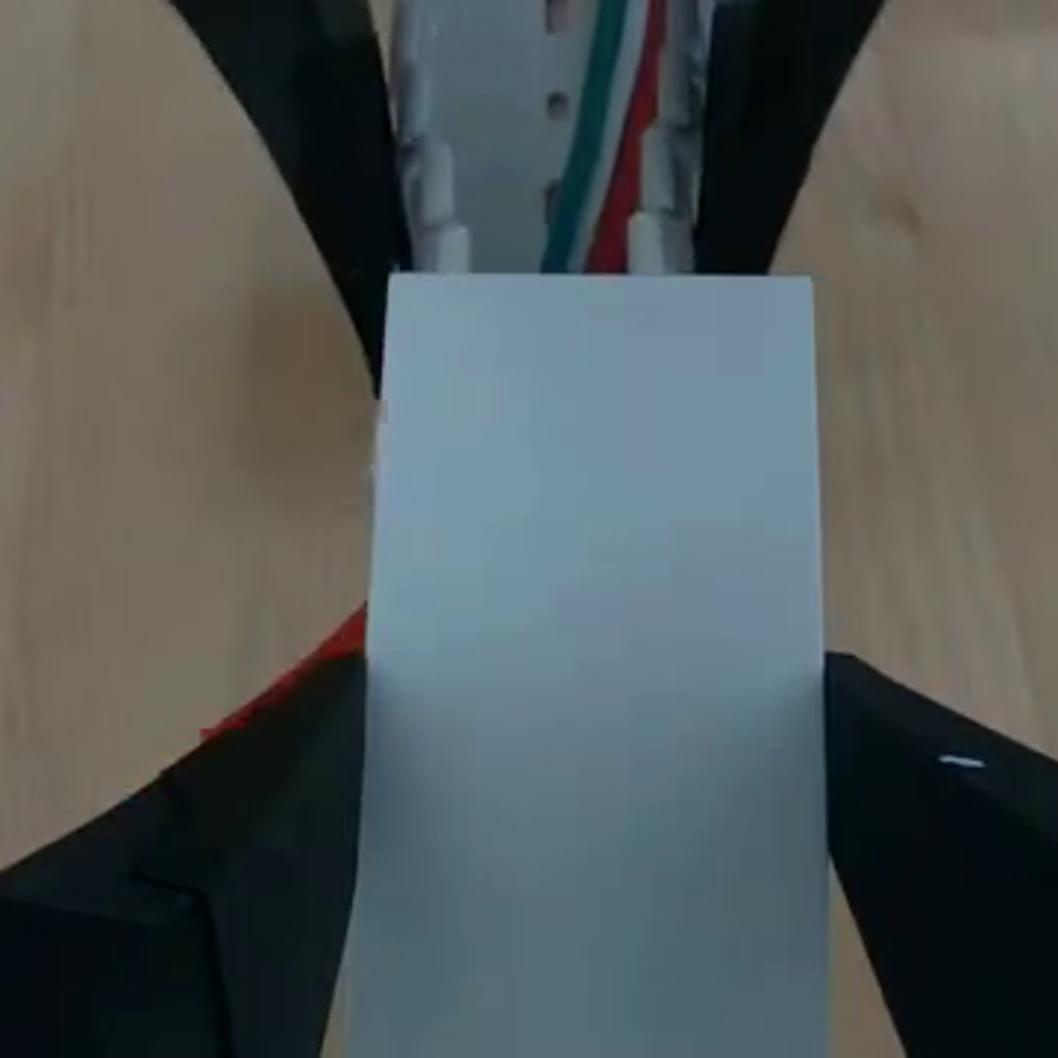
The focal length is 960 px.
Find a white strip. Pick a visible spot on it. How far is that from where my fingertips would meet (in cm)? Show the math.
Where the fingertips would meet: pixel (583, 697), depth: about 10.9 cm
White strip: pixel (589, 921), depth: about 9.2 cm
Forward = object depth - fingertip depth = 9.2 - 10.9 = -1.7 cm
Right of the fingertips: about -0.1 cm
Down from the fingertips: about 1.9 cm
Distance = sqrt(forward^2 + right^2 + down^2) = sqrt((-1.7)^2 + (-0.1)^2 + 1.9^2) = 2.6 cm
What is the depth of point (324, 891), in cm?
8.4
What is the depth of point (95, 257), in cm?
20.6
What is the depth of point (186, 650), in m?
0.17
